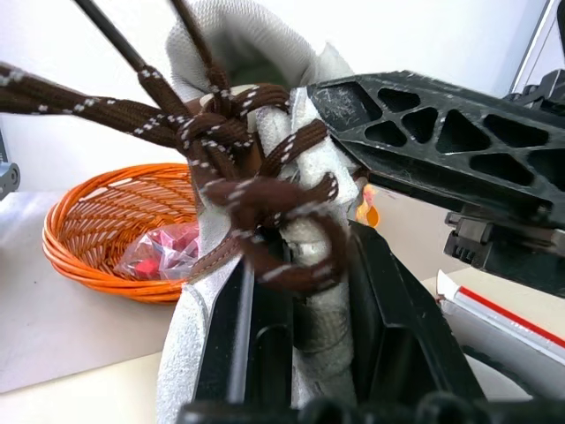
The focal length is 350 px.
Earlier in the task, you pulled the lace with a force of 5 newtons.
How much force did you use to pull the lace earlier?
5 newtons

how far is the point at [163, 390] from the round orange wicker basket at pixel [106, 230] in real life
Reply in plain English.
Roughly 39.1 centimeters.

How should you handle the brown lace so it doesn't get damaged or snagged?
Grip it gently and pull slowly so the knot doesn't tighten or catch.

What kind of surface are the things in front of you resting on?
They are resting on a light-coloured, flat surface like a tabletop.

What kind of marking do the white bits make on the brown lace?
Specks

